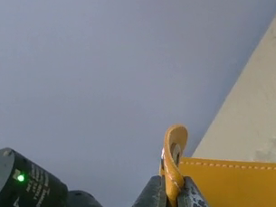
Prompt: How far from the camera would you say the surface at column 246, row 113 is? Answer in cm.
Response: About 58.6 centimetres.

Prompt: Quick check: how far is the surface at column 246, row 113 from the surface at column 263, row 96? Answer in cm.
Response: About 3.8 centimetres.

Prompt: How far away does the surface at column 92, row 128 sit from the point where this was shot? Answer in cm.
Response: About 67.1 centimetres.

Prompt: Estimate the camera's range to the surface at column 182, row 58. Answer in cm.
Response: About 66.5 centimetres.

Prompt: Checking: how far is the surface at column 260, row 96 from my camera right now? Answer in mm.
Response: About 572 millimetres.

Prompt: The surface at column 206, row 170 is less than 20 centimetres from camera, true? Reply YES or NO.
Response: YES.

